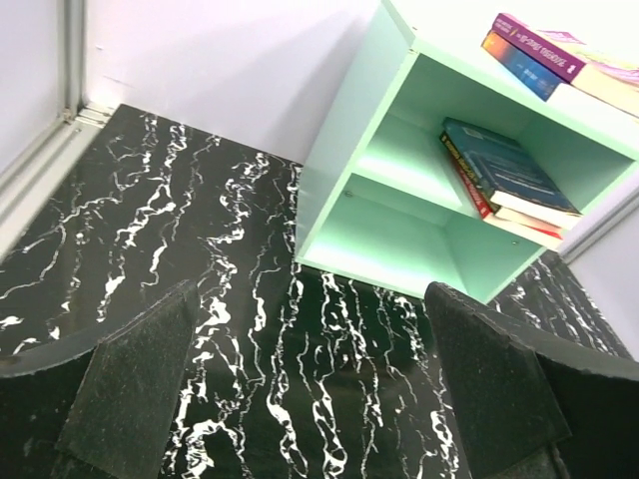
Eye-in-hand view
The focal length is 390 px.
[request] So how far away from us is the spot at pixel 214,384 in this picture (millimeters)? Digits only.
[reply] 416
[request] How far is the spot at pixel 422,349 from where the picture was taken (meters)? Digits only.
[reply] 0.579
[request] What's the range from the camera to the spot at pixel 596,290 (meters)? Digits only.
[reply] 0.941
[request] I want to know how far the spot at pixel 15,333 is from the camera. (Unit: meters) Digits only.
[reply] 0.371
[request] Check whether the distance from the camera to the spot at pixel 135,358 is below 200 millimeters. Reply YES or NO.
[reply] YES
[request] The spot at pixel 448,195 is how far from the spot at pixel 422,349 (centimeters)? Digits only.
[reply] 23.1
